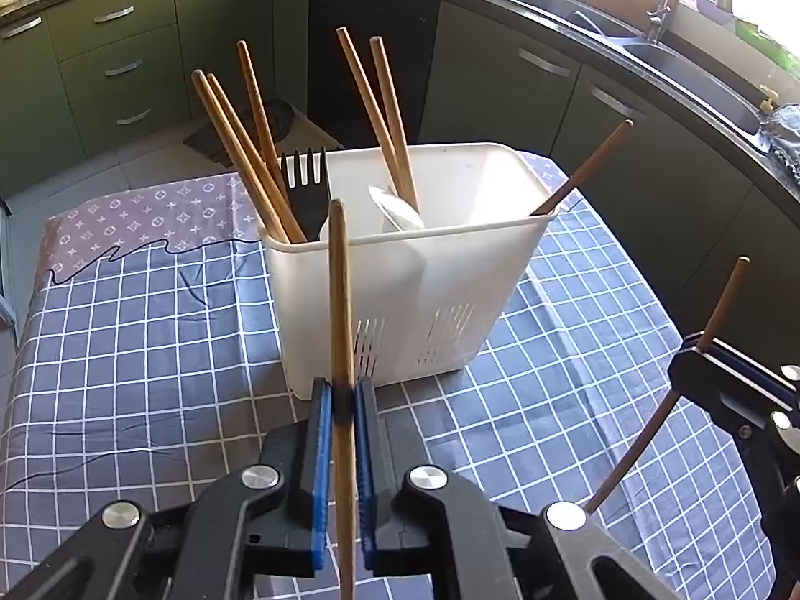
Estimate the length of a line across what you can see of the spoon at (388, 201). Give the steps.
Real size ≈ 2.8 cm
Edge pixels: (372, 185), (416, 230)
Size in pixels = √((416 − 372)² + (230 − 185)²) = 63 px
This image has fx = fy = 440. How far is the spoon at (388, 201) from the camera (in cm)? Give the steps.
Depth = focal length × real size / size in pixels = 440 × 2.8 / 63 = 19.6 cm
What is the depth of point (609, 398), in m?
0.301
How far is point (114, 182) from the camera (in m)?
1.582
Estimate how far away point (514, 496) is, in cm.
25.6
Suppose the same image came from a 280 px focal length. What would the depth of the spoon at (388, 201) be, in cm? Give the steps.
Depth = focal length × real size / size in pixels = 280 × 2.8 / 63 = 12.4 cm
